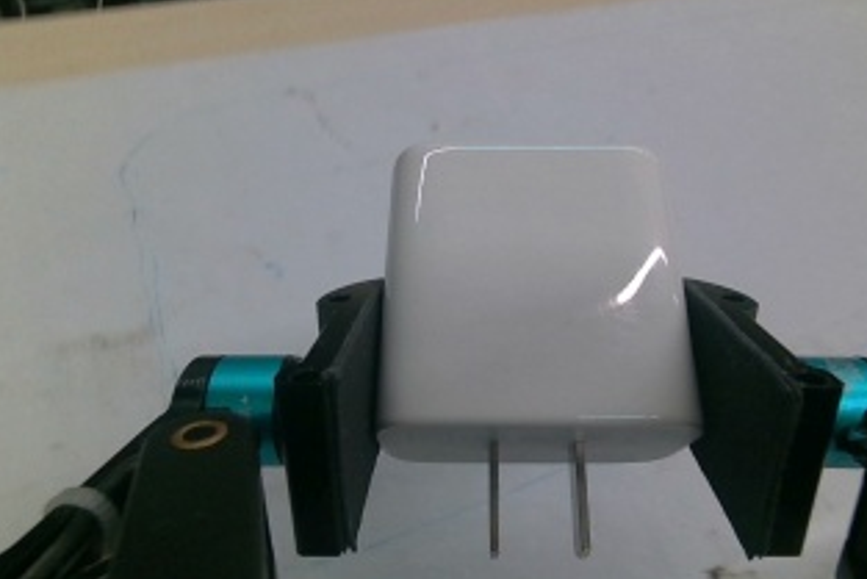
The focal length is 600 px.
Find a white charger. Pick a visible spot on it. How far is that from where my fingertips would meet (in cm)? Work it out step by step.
Where the fingertips would meet: pixel (530, 332), depth ~ 11.2 cm
White charger: pixel (538, 350), depth ~ 9.3 cm
Ahead = object depth - fingertip depth = 9.3 - 11.2 = -1.9 cm
Right of the fingertips ~ 0.0 cm
Down from the fingertips ~ 0.3 cm
Distance = sqrt(ahead**2 + right**2 + down**2) = sqrt((-1.9)**2 + 0.0**2 + 0.3**2) = 1.9 cm
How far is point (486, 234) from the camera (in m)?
0.10
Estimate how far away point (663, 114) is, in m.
0.25
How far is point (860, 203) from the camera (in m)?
0.23
